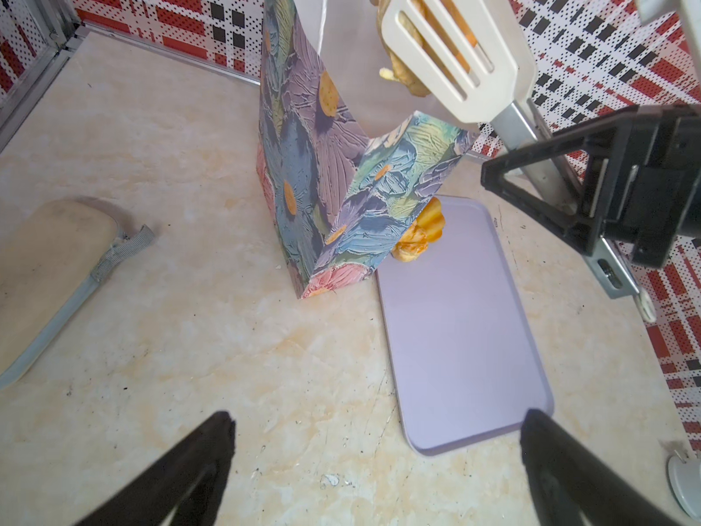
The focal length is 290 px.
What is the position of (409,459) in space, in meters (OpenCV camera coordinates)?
(0.075, 0.228, 0.365)

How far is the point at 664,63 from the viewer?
48.7 centimetres

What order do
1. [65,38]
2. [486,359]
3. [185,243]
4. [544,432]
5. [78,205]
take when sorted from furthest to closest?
1. [65,38]
2. [486,359]
3. [185,243]
4. [78,205]
5. [544,432]

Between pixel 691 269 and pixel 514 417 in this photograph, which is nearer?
pixel 514 417

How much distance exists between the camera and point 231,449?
4.23 inches

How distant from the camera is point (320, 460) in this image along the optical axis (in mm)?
341

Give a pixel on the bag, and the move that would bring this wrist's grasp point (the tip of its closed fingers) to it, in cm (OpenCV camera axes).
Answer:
(314, 182), offset (-3.8, -11.4, 16.1)

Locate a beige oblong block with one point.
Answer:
[19,291]

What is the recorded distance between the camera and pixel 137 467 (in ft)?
0.989

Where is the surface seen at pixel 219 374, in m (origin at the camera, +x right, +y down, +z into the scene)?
(-0.145, 0.117, 0.349)

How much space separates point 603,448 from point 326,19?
68.5 cm

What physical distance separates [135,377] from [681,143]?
0.448 m

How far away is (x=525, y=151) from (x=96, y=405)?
423mm

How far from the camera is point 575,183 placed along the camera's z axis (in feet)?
0.562

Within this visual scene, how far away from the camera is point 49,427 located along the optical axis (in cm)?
29.8

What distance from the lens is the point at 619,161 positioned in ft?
0.427

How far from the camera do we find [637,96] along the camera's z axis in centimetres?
54.5

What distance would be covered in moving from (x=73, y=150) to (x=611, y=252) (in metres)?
0.574

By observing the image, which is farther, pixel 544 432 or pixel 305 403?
pixel 305 403
